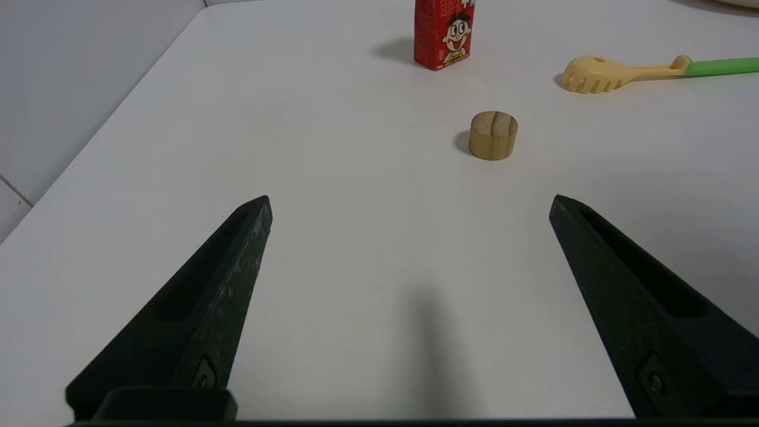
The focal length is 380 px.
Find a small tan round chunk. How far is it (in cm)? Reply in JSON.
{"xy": [494, 125], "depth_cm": 26.0}
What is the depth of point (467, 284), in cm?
20.2
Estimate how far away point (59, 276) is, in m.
0.227
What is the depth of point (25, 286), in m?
0.223
